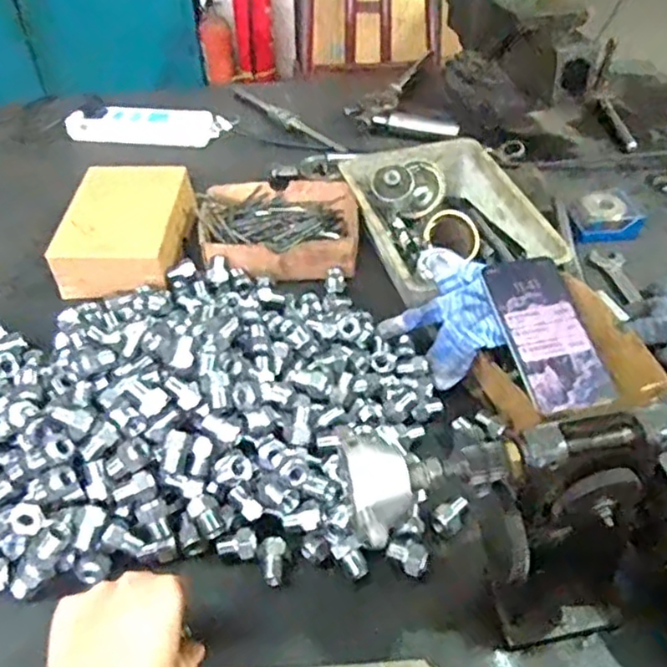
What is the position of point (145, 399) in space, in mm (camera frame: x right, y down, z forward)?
(-138, 49, 488)

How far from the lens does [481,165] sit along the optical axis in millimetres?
780

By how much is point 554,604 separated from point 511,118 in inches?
30.14

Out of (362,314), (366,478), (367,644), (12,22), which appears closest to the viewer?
(366,478)

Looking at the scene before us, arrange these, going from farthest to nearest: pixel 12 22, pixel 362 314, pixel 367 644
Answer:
pixel 12 22 → pixel 362 314 → pixel 367 644

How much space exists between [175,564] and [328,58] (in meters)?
1.880

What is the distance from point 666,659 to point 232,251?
520 mm

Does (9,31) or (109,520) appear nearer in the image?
(109,520)

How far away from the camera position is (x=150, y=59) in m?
2.370

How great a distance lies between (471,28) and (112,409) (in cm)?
93.1

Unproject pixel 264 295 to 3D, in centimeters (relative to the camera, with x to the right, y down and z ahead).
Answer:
(-6.9, -3.8, 66.6)

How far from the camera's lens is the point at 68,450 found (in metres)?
0.486

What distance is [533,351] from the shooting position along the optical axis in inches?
22.82

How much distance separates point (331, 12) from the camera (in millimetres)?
1924

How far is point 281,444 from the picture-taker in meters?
0.502

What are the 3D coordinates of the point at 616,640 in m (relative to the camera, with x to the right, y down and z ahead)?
(0.192, 0.208, 0.450)

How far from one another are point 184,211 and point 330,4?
142.5cm

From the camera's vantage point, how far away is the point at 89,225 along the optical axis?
2.316 ft

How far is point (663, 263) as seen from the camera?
0.776m

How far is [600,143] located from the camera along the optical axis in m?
0.943

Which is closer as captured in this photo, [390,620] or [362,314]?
[390,620]

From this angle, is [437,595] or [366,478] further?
[437,595]

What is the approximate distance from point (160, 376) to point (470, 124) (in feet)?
2.478
